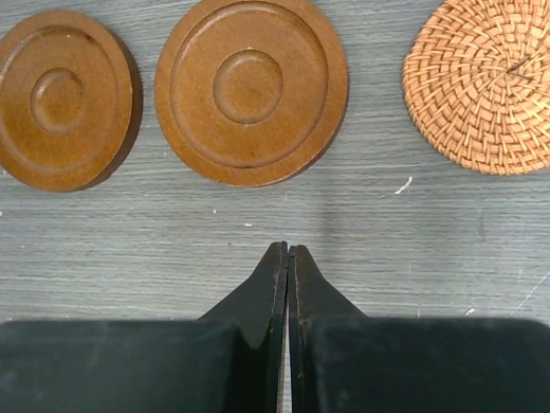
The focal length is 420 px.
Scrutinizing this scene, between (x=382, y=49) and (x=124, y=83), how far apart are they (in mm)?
147

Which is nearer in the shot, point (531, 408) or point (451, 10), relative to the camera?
point (531, 408)

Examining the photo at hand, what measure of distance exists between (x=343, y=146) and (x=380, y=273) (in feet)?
0.23

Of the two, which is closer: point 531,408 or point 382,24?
point 531,408

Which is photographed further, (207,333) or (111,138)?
(111,138)

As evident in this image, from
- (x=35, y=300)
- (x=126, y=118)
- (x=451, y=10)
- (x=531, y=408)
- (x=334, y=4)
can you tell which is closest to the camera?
(x=531, y=408)

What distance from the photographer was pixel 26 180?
262 millimetres

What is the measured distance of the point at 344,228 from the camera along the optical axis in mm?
223

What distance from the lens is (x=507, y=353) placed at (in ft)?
0.10

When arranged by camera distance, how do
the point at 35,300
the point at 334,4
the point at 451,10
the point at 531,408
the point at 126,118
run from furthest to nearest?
the point at 35,300 → the point at 126,118 → the point at 334,4 → the point at 451,10 → the point at 531,408

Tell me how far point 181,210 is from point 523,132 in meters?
0.19

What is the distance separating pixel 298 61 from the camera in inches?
8.60

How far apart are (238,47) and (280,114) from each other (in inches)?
1.78

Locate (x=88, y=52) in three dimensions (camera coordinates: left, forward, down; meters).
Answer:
(0.111, 0.251, -0.092)

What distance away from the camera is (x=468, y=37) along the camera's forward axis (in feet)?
0.65

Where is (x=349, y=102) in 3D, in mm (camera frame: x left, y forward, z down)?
(-40, 220, -56)

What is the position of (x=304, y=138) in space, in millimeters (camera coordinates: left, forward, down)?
(-15, 218, -36)

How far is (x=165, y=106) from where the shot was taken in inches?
9.33

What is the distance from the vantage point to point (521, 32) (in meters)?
0.19

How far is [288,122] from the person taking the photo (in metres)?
0.22

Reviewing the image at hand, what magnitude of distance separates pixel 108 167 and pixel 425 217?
183mm

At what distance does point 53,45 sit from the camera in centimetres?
25.7

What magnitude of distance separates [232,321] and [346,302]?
0.03 meters
